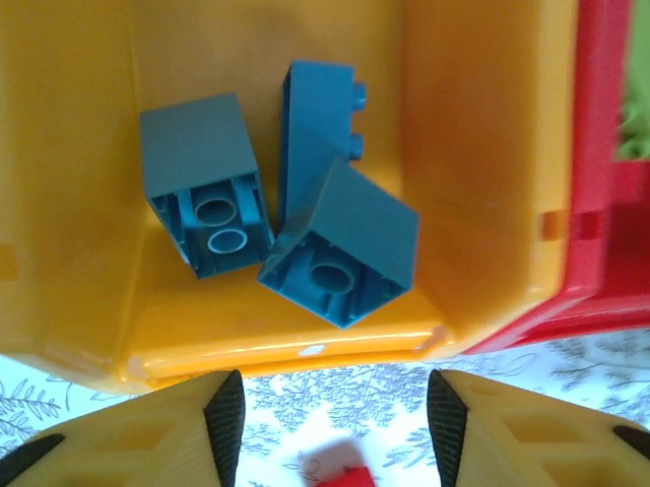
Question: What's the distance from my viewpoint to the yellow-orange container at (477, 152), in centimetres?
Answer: 10.3

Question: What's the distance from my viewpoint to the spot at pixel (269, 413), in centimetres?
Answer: 17.0

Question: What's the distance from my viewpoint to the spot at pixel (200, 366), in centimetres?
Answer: 12.0

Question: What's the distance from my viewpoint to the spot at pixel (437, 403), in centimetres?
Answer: 8.6

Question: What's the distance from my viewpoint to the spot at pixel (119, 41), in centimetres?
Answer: 12.5

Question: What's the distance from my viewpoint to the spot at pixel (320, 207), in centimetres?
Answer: 9.9

